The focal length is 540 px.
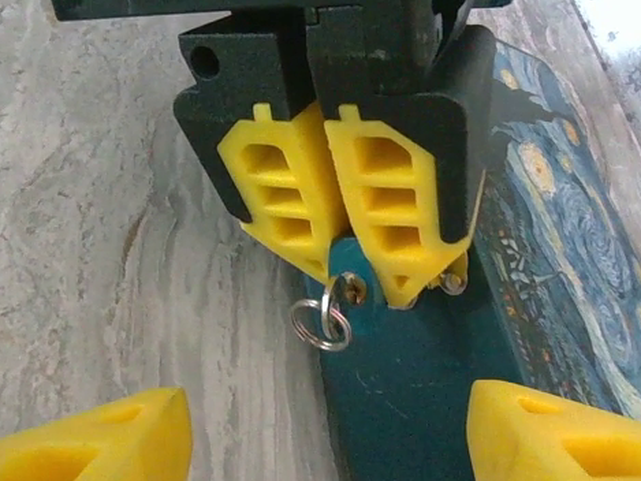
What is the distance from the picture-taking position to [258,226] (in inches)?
5.11

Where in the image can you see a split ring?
(323, 323)

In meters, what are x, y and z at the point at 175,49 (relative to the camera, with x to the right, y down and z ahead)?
(-0.059, -0.078, 0.214)

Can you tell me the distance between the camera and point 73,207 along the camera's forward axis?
168 mm

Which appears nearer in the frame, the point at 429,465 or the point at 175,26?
the point at 429,465

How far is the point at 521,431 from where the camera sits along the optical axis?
0.239 feet

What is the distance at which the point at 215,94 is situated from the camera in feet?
0.33

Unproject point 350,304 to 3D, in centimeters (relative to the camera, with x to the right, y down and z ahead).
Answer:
(0.8, 1.7, 14.3)

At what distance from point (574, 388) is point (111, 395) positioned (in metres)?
0.13

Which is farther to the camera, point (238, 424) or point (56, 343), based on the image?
point (238, 424)

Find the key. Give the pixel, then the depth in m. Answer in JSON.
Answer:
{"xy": [353, 284], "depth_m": 0.136}

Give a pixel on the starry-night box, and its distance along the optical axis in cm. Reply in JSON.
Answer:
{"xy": [569, 291], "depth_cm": 17.6}

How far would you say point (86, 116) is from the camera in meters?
0.18

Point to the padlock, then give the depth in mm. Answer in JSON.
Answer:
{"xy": [353, 256], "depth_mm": 128}

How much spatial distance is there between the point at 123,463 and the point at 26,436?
0.057ft

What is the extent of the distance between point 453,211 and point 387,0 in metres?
0.04

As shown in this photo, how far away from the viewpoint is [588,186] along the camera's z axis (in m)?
0.22

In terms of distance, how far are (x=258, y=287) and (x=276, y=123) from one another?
0.355 feet

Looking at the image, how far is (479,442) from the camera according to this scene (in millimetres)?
90

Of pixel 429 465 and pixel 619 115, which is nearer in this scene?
pixel 429 465

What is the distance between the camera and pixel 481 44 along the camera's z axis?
11.3cm
